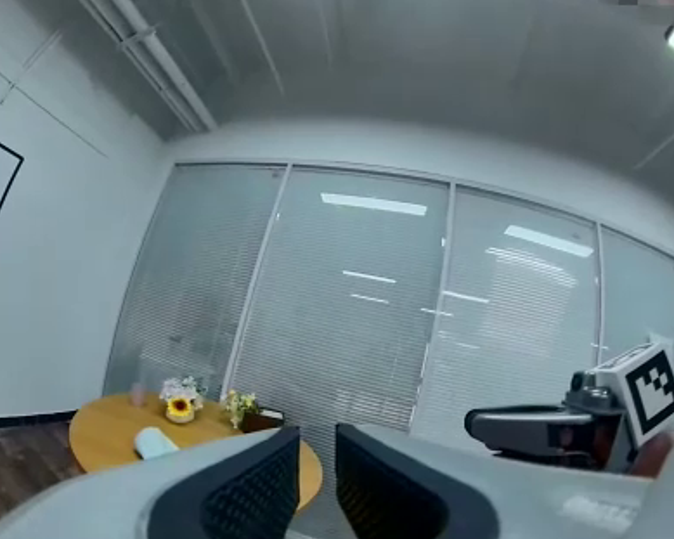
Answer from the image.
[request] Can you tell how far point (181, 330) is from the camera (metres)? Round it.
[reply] Around 1.63 metres.
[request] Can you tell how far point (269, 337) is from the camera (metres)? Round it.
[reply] Around 1.53 metres.
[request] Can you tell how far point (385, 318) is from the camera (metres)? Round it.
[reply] Around 1.48 metres.
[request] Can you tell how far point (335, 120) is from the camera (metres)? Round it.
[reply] Around 2.00 metres.
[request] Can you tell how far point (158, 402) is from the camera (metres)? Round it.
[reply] Around 1.05 metres.
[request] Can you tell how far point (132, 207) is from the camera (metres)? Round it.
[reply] Around 1.96 metres.
